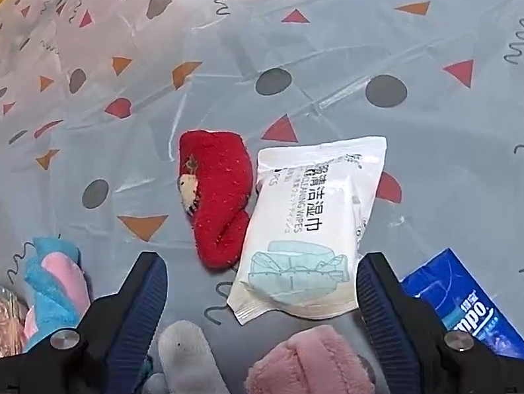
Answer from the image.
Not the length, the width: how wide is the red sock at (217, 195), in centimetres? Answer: 4.3 cm.
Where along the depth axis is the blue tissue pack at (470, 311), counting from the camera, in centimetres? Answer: 15.6 cm.
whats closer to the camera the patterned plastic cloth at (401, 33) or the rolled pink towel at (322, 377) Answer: The rolled pink towel.
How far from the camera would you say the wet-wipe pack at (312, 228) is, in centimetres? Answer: 20.6 cm.
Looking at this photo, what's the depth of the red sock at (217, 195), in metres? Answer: 0.243 m.
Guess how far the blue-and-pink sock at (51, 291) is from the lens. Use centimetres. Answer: 20.0 cm.
